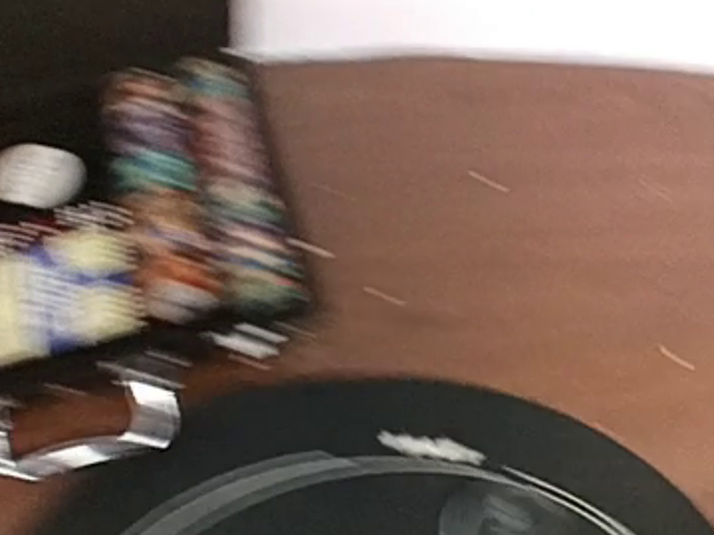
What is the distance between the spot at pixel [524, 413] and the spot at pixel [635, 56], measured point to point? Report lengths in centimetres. Approximately 37.7 centimetres.
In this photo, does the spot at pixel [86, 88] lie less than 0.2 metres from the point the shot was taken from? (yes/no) No.
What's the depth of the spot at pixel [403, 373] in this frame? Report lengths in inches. Approximately 14.8 inches.
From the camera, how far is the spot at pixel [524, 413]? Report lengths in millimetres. Approximately 370 millimetres.
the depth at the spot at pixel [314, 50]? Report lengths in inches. Approximately 19.8 inches.
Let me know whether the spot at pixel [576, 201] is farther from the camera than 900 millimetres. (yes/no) No.
